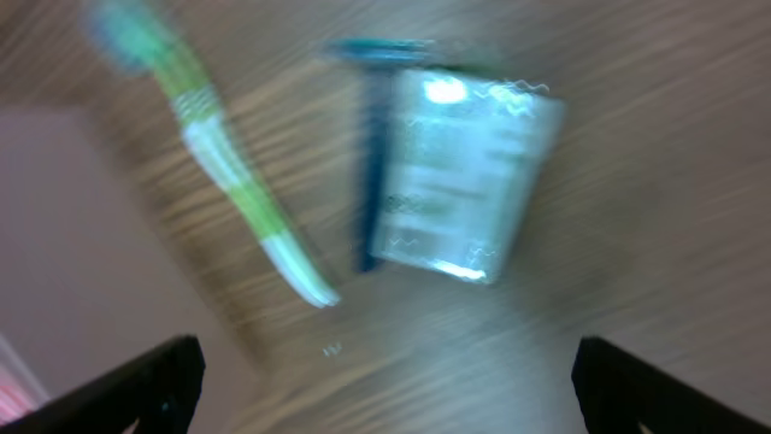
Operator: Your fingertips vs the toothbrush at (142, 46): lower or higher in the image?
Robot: Lower
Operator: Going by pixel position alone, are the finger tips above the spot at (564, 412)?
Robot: Yes
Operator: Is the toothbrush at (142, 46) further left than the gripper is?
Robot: Yes
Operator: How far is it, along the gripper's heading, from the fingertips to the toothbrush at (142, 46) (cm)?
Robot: Approximately 14.4 cm
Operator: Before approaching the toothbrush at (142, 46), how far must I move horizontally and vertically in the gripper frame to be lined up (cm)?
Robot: 12.4 cm to the left, then 6.7 cm up
